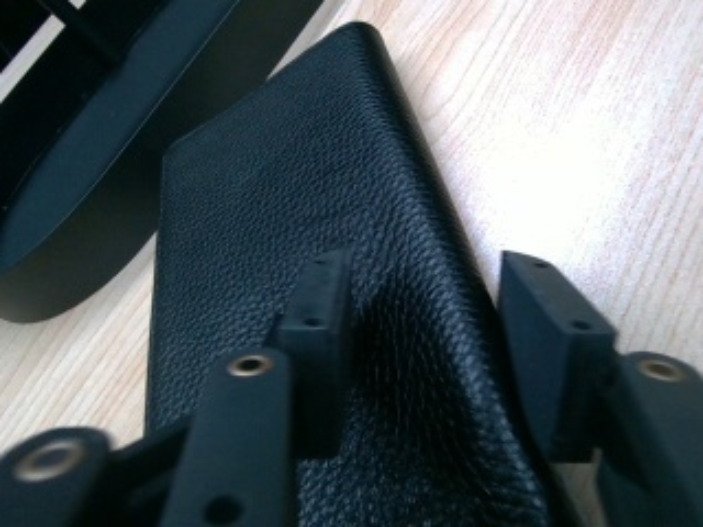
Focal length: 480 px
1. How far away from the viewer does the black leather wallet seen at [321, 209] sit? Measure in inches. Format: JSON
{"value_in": 5}
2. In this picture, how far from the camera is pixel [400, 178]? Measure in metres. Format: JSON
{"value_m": 0.11}
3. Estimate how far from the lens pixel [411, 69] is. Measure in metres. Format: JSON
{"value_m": 0.17}
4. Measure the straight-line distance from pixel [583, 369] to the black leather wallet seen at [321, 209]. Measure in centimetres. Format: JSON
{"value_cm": 8}
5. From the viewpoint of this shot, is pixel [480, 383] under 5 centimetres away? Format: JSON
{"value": false}
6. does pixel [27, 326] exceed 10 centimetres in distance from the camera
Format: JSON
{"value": true}
